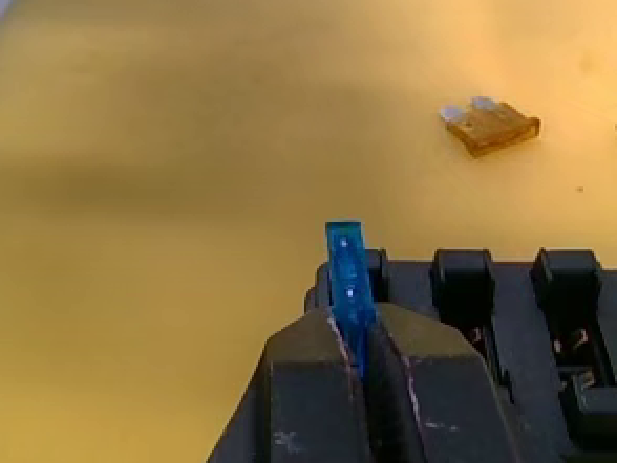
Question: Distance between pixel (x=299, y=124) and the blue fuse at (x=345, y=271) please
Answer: about 10.2 cm

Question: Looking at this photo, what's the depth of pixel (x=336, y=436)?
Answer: about 6.8 cm

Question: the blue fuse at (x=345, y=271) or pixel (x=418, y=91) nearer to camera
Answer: the blue fuse at (x=345, y=271)

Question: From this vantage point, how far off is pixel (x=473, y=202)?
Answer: about 18.2 cm

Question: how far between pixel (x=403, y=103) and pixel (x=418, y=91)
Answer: about 0.7 cm

